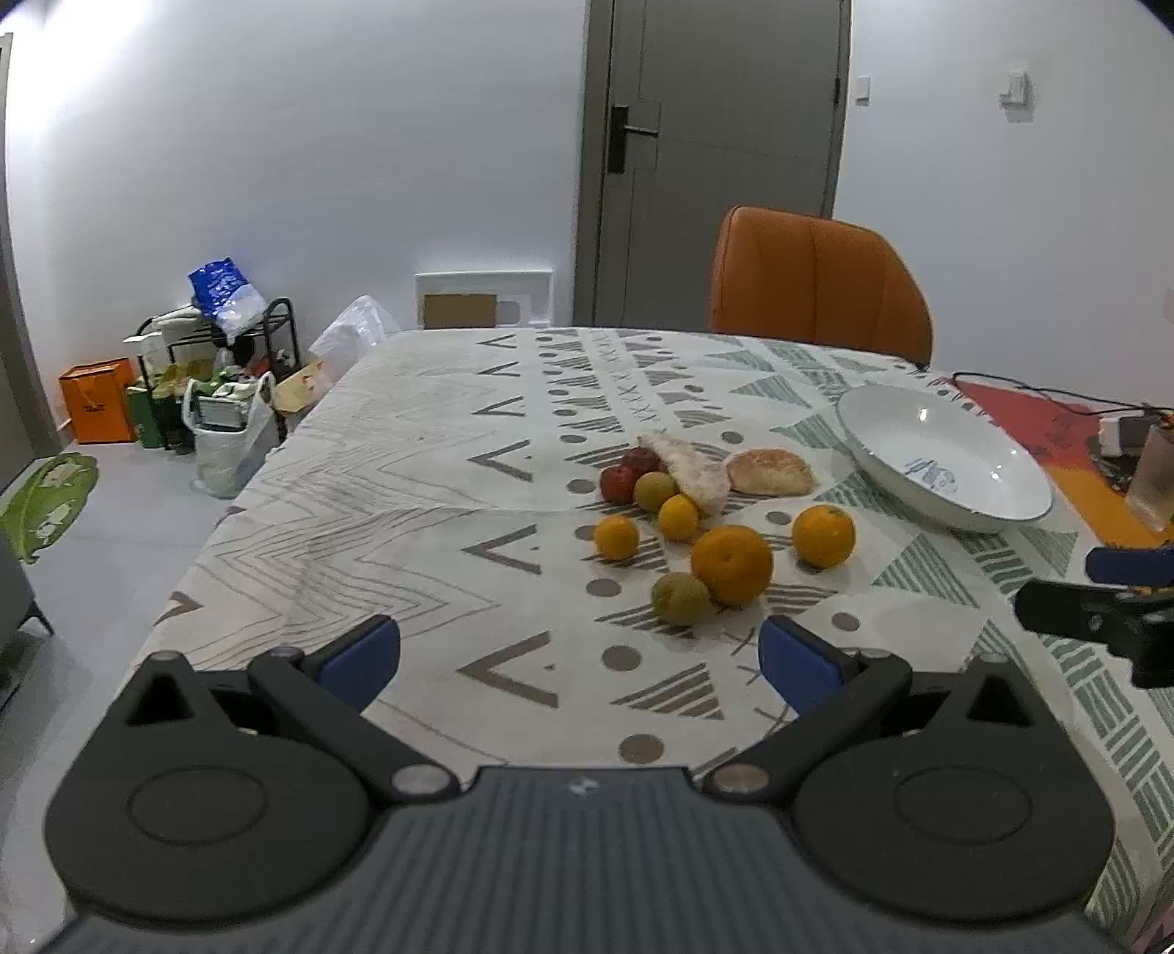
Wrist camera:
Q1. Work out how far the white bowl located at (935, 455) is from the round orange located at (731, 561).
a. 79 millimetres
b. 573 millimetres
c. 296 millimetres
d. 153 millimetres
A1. c

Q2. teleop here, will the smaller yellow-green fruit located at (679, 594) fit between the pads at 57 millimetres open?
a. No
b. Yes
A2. b

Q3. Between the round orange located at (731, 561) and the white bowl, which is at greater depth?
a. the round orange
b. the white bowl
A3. b

